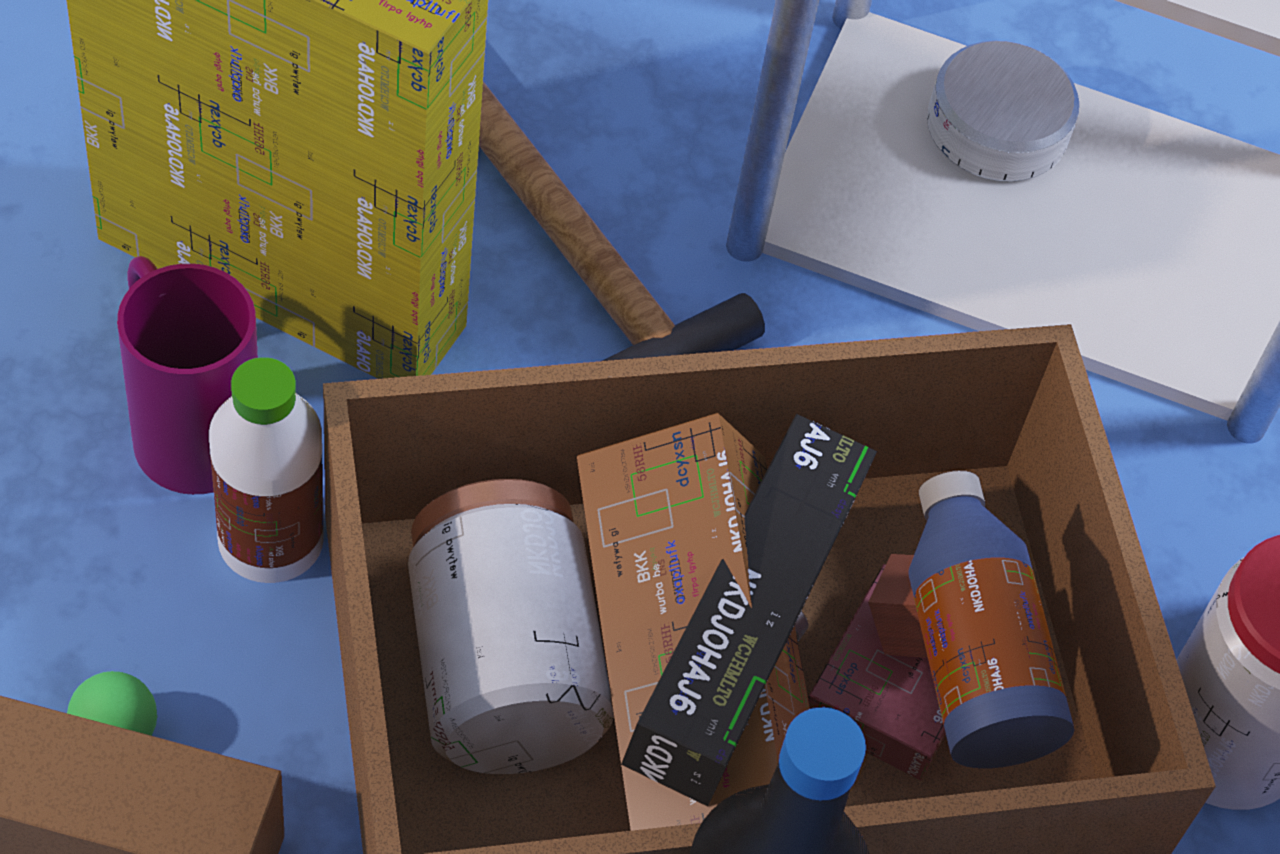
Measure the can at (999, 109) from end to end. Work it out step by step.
Real size ~ 8.3 cm
Endpoints: (934, 88), (1071, 133)
Apparent size = sqrt((1071 - 934)**2 + (133 - 88)**2) = 144 px
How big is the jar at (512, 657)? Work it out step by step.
Real size ~ 14.3 cm
Endpoints: (487, 480), (528, 771)
Apparent size = sqrt((528 - 487)**2 + (771 - 480)**2) = 294 px
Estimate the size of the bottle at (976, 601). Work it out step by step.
Real size ~ 14.3 cm
Endpoints: (945, 473), (1017, 763)
Apparent size = sqrt((1017 - 945)**2 + (763 - 473)**2) = 299 px
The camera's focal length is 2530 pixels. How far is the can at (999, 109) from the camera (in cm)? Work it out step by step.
Depth = focal length * real size / apparent size = 2530 * 8.3 / 144 = 145.8 cm
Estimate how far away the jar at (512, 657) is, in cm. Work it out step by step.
Depth = focal length * real size / apparent size = 2530 * 14.3 / 294 = 123.1 cm
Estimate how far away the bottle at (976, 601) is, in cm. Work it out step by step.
Depth = focal length * real size / apparent size = 2530 * 14.3 / 299 = 121.0 cm
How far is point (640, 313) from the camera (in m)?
1.382
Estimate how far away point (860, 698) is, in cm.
125.8
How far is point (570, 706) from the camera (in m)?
1.188
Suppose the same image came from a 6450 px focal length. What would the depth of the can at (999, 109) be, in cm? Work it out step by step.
Depth = focal length * real size / apparent size = 6450 * 8.3 / 144 = 371.8 cm
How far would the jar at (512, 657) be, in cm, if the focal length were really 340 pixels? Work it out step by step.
Depth = focal length * real size / apparent size = 340 * 14.3 / 294 = 16.5 cm
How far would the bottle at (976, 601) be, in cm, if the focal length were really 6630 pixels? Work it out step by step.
Depth = focal length * real size / apparent size = 6630 * 14.3 / 299 = 317.1 cm
